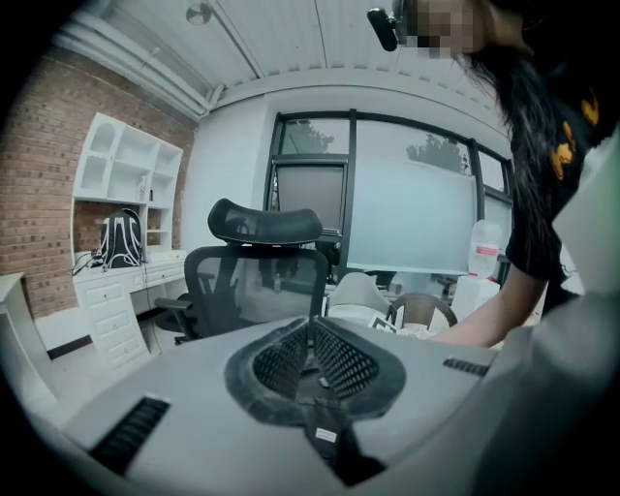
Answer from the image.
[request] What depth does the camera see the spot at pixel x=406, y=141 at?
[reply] ~128.6 centimeters
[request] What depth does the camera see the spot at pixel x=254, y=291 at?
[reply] ~48.2 centimeters
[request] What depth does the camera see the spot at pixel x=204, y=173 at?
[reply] ~137.3 centimeters
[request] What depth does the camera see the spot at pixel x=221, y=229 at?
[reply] ~36.8 centimeters
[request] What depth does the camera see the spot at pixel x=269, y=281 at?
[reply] ~51.1 centimeters
